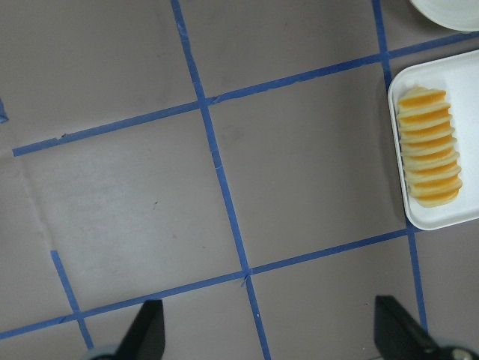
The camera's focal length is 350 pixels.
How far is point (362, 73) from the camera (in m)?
0.441
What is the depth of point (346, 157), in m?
0.462
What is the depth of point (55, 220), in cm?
46.0
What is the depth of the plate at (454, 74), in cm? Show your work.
True span ≈ 22.2 cm
Opposite edges: (433, 61), (433, 229)
Span in the image = 229 - 61 = 168 px
Depth = focal length × true span / span in the image = 350 × 22.2 / 168 = 46.2 cm
